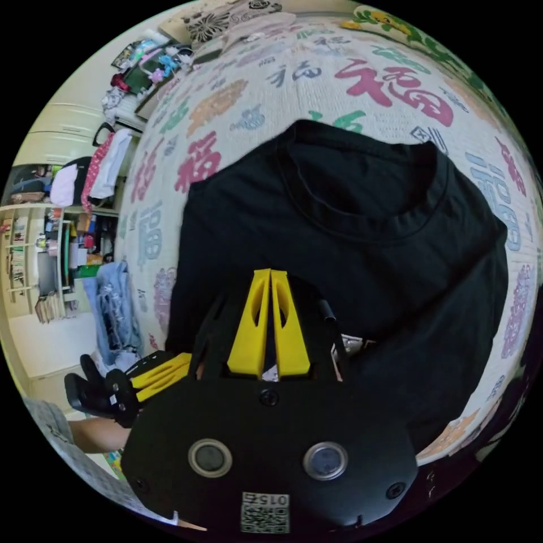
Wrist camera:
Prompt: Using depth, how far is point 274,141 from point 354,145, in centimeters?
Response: Approx. 10.8 cm

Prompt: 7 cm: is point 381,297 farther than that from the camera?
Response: Yes

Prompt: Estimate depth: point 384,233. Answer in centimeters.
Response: Approx. 13.8 cm

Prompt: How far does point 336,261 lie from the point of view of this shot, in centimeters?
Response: Approx. 16.4 cm

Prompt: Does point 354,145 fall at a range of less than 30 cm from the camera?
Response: Yes

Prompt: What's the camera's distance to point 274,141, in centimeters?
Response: Approx. 17.4 cm

